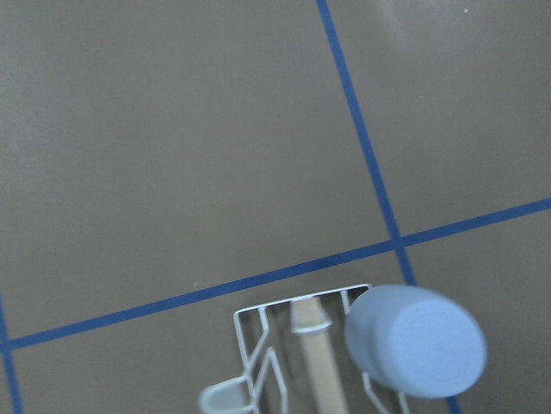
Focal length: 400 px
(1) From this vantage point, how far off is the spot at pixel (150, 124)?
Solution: It's 0.413 m away.
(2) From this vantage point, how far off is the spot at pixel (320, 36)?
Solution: It's 0.404 m away.
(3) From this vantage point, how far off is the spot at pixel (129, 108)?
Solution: It's 0.416 m away.
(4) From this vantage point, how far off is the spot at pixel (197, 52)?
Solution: It's 0.413 m away.
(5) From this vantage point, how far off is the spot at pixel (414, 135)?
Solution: It's 0.390 m away.
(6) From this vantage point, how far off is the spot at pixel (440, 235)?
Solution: It's 0.379 m away.
